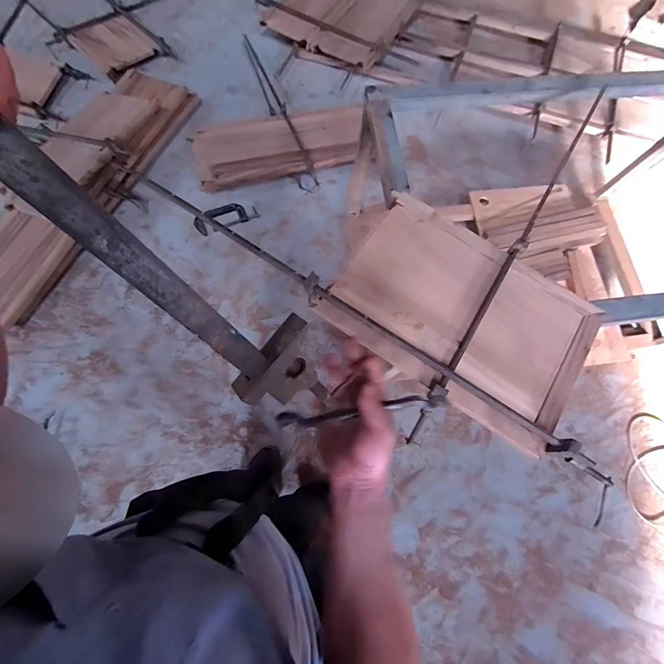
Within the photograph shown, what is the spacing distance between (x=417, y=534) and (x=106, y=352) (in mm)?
1413

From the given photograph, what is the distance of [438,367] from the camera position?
580mm

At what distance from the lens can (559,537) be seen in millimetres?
1255

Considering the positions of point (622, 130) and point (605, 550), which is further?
point (622, 130)

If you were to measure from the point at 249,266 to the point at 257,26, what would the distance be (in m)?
1.33

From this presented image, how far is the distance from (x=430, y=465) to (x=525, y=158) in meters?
1.55

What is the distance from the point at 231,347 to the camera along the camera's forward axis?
9.59 inches

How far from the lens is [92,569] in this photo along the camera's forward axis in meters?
0.24

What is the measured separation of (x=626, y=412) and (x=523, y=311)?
1113mm

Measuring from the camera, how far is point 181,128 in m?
1.61

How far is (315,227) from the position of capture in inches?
60.98

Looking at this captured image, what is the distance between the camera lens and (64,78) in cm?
165.9

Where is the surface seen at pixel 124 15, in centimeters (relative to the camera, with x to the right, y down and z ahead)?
(-106.6, -162.9, 167.3)

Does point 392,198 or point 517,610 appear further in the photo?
point 517,610

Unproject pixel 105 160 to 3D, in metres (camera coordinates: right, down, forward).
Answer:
(-0.855, -0.647, 1.224)

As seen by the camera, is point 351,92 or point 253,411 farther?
point 351,92

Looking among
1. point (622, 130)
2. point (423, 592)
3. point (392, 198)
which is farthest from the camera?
point (622, 130)

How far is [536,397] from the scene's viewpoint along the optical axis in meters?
0.61

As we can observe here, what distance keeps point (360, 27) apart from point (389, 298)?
185.0 cm

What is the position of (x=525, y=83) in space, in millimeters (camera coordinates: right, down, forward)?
(515, -661, 862)

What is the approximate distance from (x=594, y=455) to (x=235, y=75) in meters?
2.57

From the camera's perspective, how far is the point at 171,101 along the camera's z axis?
1.44 m

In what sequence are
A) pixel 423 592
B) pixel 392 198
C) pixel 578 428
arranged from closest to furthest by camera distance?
pixel 392 198 → pixel 423 592 → pixel 578 428
